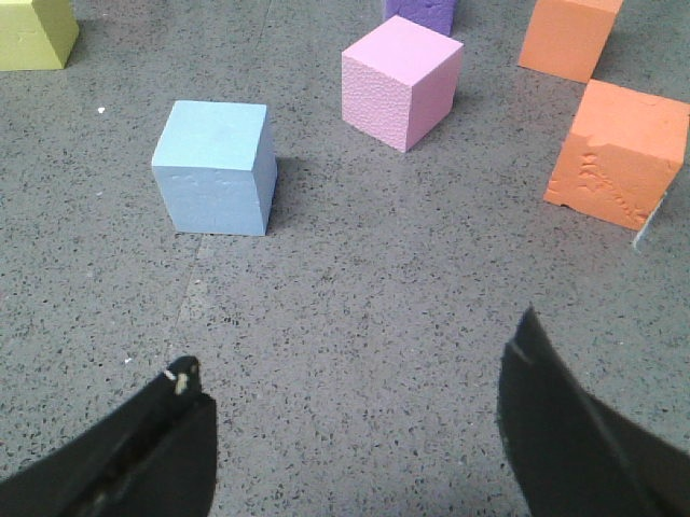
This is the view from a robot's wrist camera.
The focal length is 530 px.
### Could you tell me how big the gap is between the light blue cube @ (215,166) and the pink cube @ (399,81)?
Roughly 7.1 centimetres

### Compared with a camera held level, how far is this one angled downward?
Roughly 54 degrees

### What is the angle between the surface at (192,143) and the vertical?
Roughly 89 degrees

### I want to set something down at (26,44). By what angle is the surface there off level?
Roughly 89 degrees

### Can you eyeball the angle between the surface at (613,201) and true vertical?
Roughly 1 degree

